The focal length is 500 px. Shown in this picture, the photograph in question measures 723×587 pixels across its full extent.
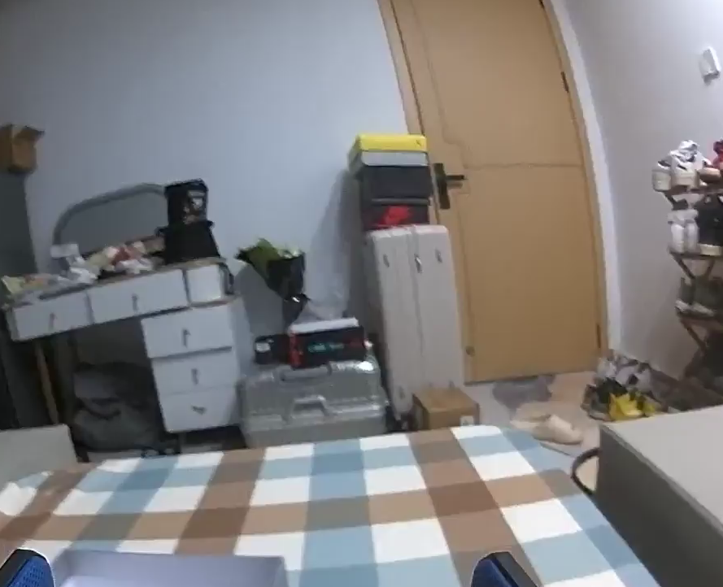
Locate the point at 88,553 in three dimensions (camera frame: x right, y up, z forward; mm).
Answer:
(-201, -188, 295)

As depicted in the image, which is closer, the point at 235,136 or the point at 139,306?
the point at 139,306

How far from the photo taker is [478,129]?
227.4 cm

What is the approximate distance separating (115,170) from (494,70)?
73.39 inches

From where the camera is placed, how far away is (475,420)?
155.1cm

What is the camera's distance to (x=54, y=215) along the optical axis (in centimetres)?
211.9

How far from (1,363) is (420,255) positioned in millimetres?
1725

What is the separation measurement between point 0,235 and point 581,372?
9.309 ft

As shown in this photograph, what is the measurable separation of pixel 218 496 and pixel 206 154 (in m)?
1.946

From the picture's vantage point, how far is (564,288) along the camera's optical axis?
236.1cm

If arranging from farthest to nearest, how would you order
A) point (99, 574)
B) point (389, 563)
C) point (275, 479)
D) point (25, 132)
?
point (25, 132) → point (275, 479) → point (389, 563) → point (99, 574)

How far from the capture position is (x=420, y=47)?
2.221 m

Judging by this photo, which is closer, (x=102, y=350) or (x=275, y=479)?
(x=275, y=479)

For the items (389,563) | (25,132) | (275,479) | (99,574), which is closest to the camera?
(99,574)

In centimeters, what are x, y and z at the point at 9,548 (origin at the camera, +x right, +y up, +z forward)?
(-38.1, -26.4, 39.3)

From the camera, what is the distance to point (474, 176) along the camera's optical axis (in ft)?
7.509

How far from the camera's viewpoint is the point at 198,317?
5.819 ft

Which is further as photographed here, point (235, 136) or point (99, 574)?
point (235, 136)

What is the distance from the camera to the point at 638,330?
2.190 meters

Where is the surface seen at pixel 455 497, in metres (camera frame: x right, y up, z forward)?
(0.102, -0.201, 0.477)

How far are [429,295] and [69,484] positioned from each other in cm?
139.7

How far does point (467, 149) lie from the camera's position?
2.278 metres

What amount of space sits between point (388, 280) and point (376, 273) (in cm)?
5.1
